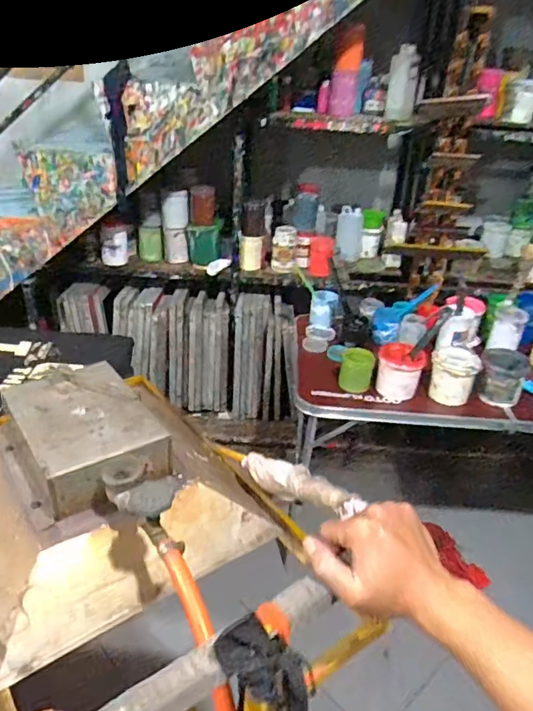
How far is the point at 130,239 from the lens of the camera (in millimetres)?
2021

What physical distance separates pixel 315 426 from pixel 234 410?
834mm

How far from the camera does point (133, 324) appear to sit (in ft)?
6.919

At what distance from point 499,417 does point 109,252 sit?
1451 mm

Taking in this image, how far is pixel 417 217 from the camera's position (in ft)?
6.482

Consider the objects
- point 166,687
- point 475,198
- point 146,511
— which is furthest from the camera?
point 475,198

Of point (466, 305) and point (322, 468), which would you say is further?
point (322, 468)

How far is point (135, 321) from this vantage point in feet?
6.916

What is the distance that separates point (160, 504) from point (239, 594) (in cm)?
62.2

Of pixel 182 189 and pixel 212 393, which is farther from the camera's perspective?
pixel 212 393

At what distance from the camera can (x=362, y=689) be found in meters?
1.394

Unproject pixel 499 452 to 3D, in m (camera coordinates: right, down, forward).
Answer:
(0.871, 0.362, 2.000)

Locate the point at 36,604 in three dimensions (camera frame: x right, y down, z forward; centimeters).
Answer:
(-23.6, 25.5, 54.9)

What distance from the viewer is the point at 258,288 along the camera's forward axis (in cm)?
211.9

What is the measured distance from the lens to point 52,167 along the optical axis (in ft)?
5.529

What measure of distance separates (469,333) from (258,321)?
2.590 ft

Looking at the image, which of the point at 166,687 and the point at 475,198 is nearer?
the point at 166,687

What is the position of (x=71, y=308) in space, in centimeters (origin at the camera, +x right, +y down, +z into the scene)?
(-74.7, -17.9, 205.3)

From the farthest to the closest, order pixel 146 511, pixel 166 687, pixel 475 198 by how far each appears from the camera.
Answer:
pixel 475 198 → pixel 146 511 → pixel 166 687

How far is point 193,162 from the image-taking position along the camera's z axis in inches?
73.73

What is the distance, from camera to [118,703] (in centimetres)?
35.8

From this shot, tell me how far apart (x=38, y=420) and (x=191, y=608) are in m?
0.308

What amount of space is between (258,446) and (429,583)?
6.201 feet
